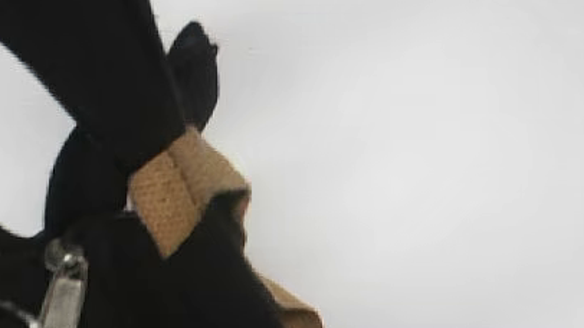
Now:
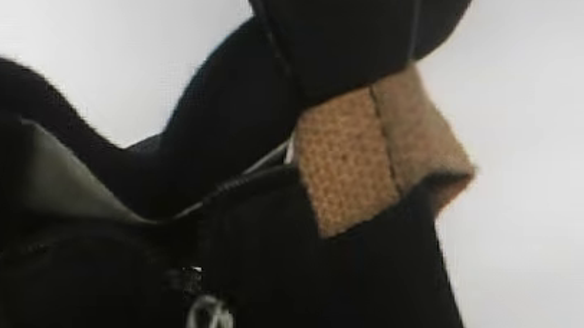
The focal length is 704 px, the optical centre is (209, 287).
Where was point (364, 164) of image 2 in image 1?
[176, 200]
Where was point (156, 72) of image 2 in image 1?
[42, 178]
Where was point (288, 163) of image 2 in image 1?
[128, 212]
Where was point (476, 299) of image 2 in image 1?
[347, 292]
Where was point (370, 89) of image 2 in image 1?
[168, 151]
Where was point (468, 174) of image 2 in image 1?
[244, 190]
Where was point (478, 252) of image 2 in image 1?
[338, 255]
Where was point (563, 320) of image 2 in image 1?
[419, 290]
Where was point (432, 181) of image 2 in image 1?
[221, 200]
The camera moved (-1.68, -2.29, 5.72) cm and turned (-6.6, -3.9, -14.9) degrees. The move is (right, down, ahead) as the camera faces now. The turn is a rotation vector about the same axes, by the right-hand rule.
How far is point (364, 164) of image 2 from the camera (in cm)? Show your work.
Same point in image 1: (176, 200)
Lens distortion: small
Without the rotation = (176, 200) rotated by (6.6, 3.9, 14.9) degrees = (258, 117)
Parallax in x = 258 - 364 = -106 px
Pixels from centre = 258 - 209 = 49 px
Depth = (focal length × move right - pixels from centre × move ahead) / parallax = (704 × (-1.68) - 49 × 5.72) / (-106) = (-1182.72 - 280.28) / (-106) = -1463 / (-106) = 13.8 cm
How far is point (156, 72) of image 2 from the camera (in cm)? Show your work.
Same point in image 1: (42, 178)
Lens distortion: small
Without the rotation = (42, 178) rotated by (6.6, 3.9, 14.9) degrees = (132, 62)
Parallax in x = 132 - 156 = -24 px
Pixels from centre = 132 - 209 = -77 px
Depth = (focal length × move right - pixels from centre × move ahead) / parallax = (704 × (-1.68) - (-77) × 5.72) / (-24) = (-1182.72 - (-440.44)) / (-24) = -742.28 / (-24) = 30.9 cm
